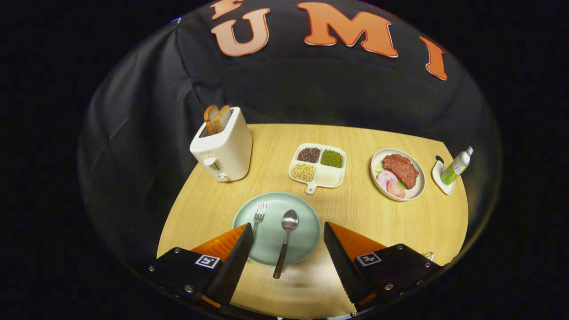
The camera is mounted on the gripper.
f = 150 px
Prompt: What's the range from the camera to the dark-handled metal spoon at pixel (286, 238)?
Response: about 11.3 inches

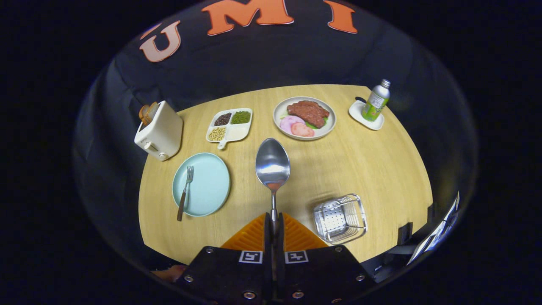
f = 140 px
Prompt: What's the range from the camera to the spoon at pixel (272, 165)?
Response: about 6.4 inches

